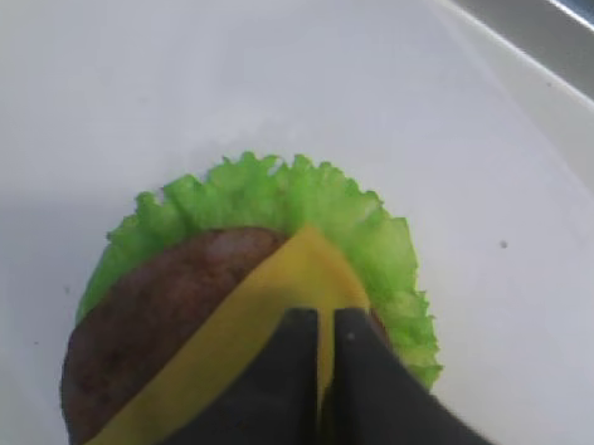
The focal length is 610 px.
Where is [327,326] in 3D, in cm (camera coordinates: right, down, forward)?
(0.7, 2.5, 14.8)

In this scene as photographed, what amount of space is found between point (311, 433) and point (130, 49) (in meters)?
0.17

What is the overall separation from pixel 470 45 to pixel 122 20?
12.7 centimetres

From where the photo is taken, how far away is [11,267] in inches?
9.08

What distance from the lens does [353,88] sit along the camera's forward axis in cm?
21.5

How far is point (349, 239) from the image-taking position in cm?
18.6

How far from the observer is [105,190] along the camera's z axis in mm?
227

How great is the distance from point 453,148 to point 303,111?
0.05 meters

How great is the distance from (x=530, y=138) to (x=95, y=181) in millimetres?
154

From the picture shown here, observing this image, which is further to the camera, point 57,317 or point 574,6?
point 57,317

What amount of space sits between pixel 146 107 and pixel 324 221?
0.09m

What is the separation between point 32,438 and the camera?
0.22 meters

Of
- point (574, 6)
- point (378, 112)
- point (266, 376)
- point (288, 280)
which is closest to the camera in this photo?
point (266, 376)

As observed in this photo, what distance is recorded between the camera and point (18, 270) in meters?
0.23

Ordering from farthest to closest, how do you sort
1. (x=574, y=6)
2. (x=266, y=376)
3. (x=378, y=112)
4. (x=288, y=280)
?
(x=378, y=112) > (x=574, y=6) > (x=288, y=280) > (x=266, y=376)

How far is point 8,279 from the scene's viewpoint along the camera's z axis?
0.23 metres

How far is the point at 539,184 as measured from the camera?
0.658 feet

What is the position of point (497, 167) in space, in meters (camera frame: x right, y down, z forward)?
(0.067, -0.018, 0.204)

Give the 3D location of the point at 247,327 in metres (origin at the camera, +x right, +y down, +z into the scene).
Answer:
(-0.012, 0.026, 0.154)

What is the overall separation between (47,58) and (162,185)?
0.07 meters

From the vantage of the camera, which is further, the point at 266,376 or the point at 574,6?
the point at 574,6

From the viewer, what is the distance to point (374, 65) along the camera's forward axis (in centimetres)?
21.5
